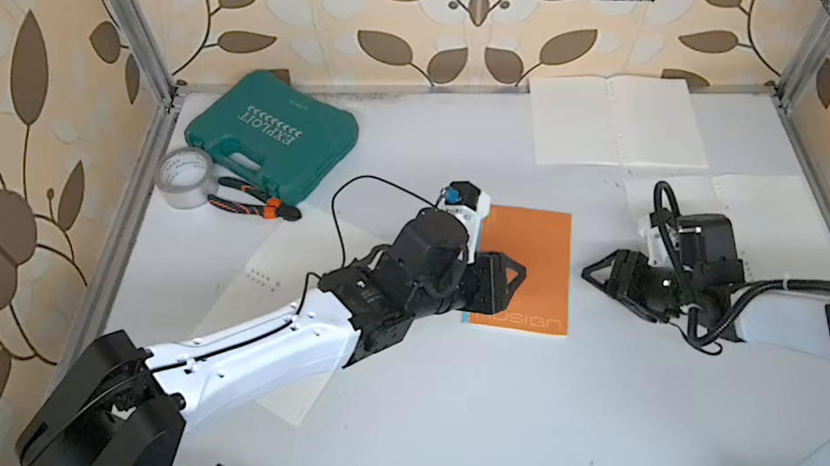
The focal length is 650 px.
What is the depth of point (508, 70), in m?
1.234
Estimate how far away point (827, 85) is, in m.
1.160
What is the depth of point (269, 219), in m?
1.047
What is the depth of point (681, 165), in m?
1.108
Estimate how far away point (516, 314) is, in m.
0.937
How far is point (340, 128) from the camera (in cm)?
112.6
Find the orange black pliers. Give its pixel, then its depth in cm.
(270, 209), 105.3 cm
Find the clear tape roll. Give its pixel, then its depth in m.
(187, 177), 1.103 m
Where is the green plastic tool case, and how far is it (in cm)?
(261, 131), 110.6 cm
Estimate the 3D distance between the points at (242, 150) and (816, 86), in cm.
103.6
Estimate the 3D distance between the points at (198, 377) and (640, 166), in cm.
84.4
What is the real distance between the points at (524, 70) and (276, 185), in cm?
50.9
